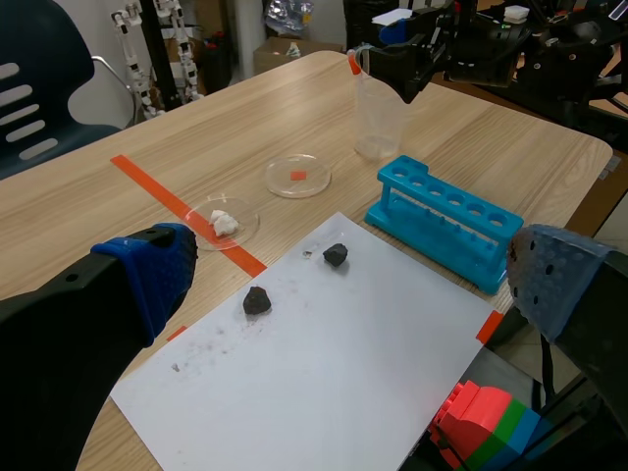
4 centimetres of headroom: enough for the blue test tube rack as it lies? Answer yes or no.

no

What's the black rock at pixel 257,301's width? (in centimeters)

2.5

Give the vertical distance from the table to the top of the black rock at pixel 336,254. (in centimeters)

2.0

